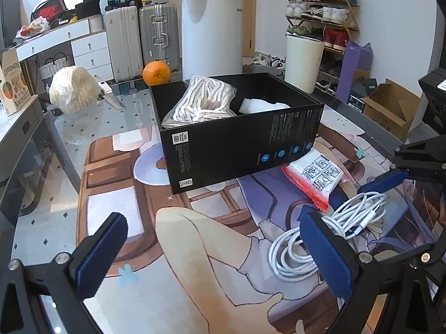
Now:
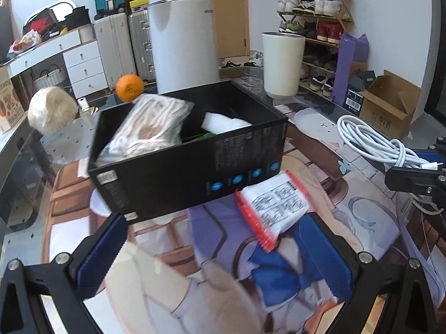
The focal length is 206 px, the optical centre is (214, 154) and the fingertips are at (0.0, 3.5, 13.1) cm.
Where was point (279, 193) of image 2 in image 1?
[319, 164]
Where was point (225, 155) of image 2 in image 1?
[278, 129]
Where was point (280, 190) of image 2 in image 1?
[318, 162]
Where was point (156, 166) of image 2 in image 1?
[221, 133]
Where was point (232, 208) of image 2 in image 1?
[277, 179]
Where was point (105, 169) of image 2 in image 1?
[179, 129]
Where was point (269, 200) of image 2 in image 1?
[314, 170]
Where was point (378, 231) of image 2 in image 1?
[391, 203]
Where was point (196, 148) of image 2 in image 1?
[256, 120]
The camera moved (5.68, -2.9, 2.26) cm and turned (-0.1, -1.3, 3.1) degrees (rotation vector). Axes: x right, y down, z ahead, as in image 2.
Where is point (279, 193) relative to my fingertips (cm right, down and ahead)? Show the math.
Same point in image 1: (319, 164)
Lens distortion: too large to triangulate
Depth by eye ≈ 17.1 cm
Right of the camera ≈ 5.7 cm
Down from the camera ≈ 3.4 cm
Offset = (right, down, depth) - fingertips = (5.7, 3.4, 17.1) - (0.0, 3.5, 13.1) = (5.7, -0.1, 4.0) cm
Between the fingers? no
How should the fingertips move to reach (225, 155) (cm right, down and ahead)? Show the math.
Same point in image 1: (278, 129)
Lens distortion: small
Without the rotation = (278, 129) rotated by (0.1, 1.3, -3.1) degrees = (282, 125)
Disparity in x = 282 - 225 = 57 px
Pixels from centre = 282 - 214 = 68 px
Depth = (focal length × move right - pixels from centre × move ahead) / disparity = (206 × 5.68 - 68 × 2.26) / 57 = (1170.08 - 153.68) / 57 = 1016.4 / 57 = 17.8 cm
Right of the camera = (x - centre x) × depth / focal length = (225 - 214) × 17.8 / 206 = 1.0 cm
Down from the camera = (y - centre y) × depth / focal length = (155 - 154) × 17.8 / 206 = 0.1 cm
Offset = (right, down, depth) - fingertips = (1.0, 0.1, 17.8) - (0.0, 3.5, 13.1) = (1.0, -3.4, 4.7) cm
Between the fingers? no
